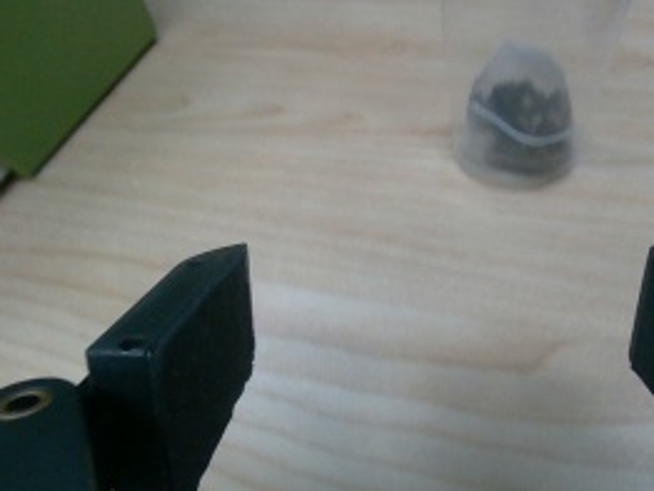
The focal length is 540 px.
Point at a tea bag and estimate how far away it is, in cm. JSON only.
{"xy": [515, 140], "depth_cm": 18.4}
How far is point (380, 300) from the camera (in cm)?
17.8
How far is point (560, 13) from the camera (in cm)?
14.3
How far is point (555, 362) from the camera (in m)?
0.158
